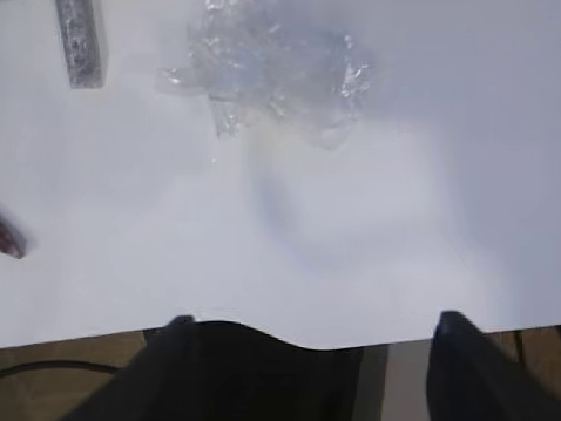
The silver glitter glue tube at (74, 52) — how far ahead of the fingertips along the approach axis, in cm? approx. 19.6 centimetres
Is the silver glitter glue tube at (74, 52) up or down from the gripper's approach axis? up
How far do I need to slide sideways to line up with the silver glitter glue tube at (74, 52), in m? 0.113 metres to the left
